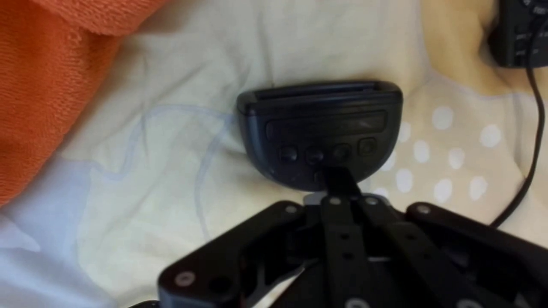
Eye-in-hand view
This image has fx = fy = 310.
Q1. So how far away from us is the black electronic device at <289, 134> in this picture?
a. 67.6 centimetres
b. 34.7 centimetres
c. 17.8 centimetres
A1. c.

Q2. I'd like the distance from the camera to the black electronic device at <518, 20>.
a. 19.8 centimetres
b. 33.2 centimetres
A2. a.

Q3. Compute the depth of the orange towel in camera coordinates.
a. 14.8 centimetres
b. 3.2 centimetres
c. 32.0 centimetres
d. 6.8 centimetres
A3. a.

